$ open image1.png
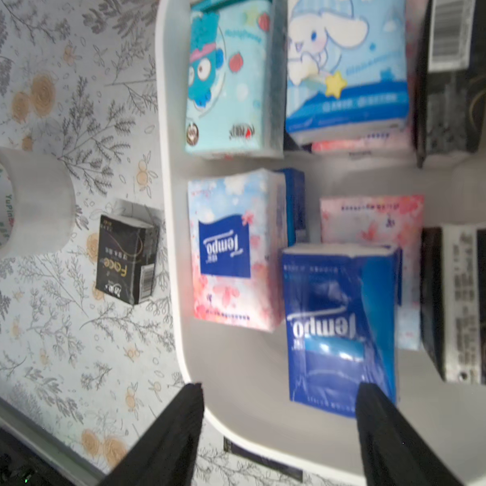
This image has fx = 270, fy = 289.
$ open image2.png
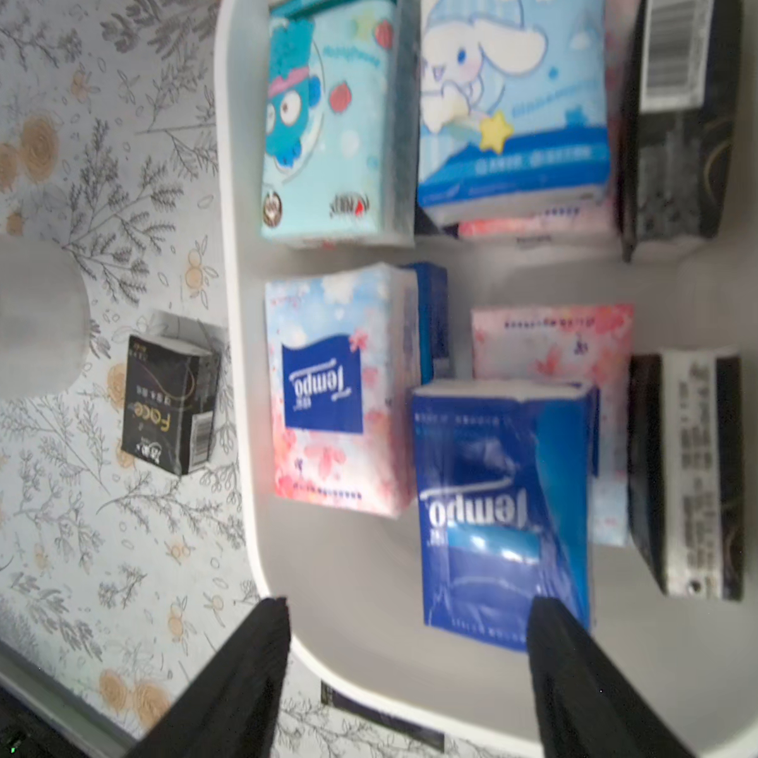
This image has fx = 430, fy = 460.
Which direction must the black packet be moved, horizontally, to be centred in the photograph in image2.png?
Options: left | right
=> right
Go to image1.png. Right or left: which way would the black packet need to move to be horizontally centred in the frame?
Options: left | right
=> right
